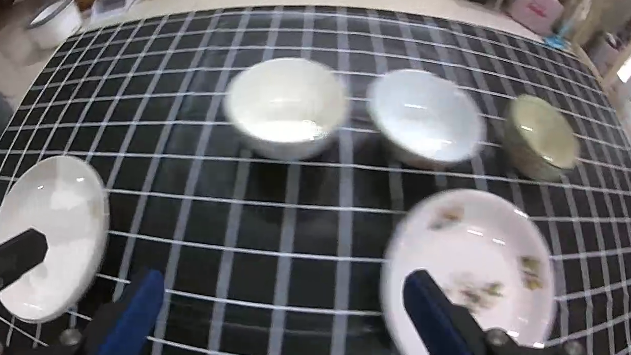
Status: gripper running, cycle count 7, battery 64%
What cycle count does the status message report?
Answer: The status message reports a cycle count of 7.
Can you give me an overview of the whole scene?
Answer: A black cloth with a white and grey grid pattern covers a table holding bowls and plates. Three bowls stand in a row towards the back, with a flower-patterned plate nearer the front on the right and a plain white dish at the left edge. Dark parts of a gripper reach in from the bottom, and a few blurry items sit beyond the table.
How wide do my fingers need to spread to hold the large white bowl @ (x=286, y=114)? No need to be exact. Tell me briefly.
Answer: 11 cm, roughly.
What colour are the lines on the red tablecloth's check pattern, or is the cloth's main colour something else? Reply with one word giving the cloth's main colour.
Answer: Black
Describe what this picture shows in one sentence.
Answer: Several bowls and plates are spread out on a table covered with a dark checked cloth, with parts of a gripper visible at the lower edge.
